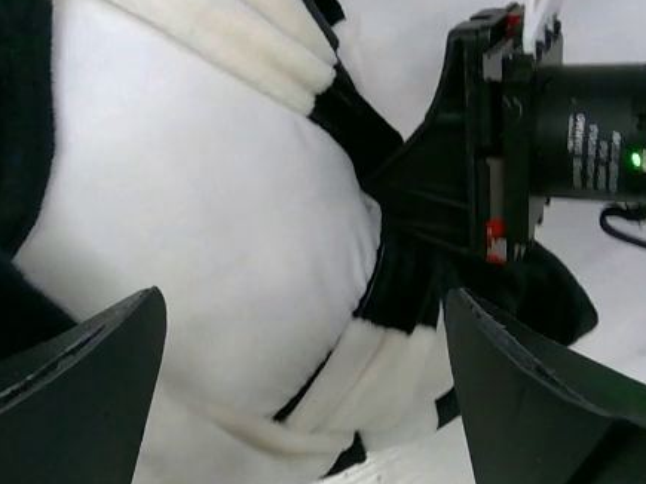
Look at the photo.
Determine the distance from the spot at 196,211 to the spot at 640,184. Measure in mm. A rough figure will do. Leave out the unit. Answer: 164
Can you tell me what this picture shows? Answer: A black robotic gripper with a cylindrical body reaches in from the right onto soft white, cream and black fabric, with two dark gripper fingers in the lower corners.
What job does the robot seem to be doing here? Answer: Gripping or handling soft fabric
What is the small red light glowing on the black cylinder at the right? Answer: The glowing light is green, not red.
Is distance camera to the spot at 196,211 smaller than 90 millimeters? Answer: no
Compared with the spot at 366,440, is the spot at 640,184 closer to the camera? Answer: yes
